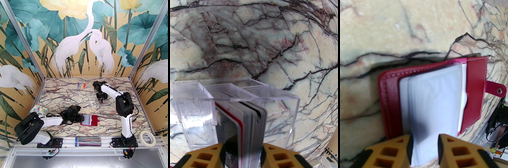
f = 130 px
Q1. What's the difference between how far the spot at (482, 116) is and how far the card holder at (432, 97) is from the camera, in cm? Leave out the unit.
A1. 14.4

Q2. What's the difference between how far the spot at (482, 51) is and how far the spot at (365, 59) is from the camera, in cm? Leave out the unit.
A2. 10.7

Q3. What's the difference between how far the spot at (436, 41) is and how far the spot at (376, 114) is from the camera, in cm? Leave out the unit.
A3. 2.3

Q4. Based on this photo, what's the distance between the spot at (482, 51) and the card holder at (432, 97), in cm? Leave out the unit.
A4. 12.8

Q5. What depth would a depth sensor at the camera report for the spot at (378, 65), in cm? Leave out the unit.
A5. 7.0

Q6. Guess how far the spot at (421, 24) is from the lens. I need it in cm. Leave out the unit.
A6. 8.4

